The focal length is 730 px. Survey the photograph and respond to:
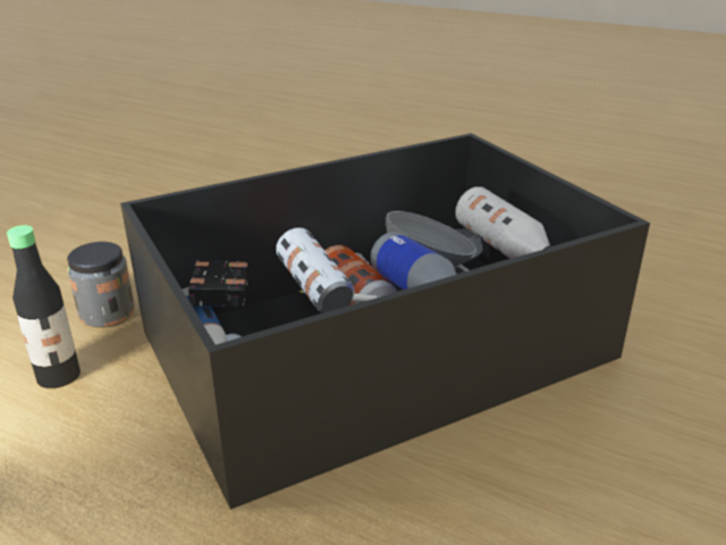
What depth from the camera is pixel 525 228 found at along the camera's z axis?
41.20 inches

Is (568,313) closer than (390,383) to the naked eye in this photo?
No

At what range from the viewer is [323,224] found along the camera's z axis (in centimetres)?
119.1

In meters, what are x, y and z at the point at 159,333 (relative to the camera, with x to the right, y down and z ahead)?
(-0.276, 0.082, 0.988)

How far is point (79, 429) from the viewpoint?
941 mm

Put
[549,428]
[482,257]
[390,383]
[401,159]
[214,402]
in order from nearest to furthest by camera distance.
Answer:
[214,402] < [390,383] < [549,428] < [401,159] < [482,257]

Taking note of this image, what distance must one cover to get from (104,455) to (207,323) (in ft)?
0.685

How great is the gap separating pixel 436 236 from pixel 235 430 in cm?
49.7

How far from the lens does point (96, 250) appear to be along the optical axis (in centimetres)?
112.6

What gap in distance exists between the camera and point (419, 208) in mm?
1272

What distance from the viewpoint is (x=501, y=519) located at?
32.07 inches

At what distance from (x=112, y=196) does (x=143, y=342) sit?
0.576 meters

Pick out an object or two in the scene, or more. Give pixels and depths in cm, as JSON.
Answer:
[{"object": "can", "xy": [314, 270], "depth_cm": 92.7}, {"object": "bowl", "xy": [432, 236], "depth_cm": 114.3}, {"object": "box", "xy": [218, 283], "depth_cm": 99.1}, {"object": "bottle", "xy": [500, 224], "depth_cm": 107.2}]

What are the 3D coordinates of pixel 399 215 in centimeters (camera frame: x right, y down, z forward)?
(5.7, -8.8, 112.2)

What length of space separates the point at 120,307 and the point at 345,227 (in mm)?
380

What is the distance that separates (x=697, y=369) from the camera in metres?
1.047

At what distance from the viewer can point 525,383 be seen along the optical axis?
987 mm
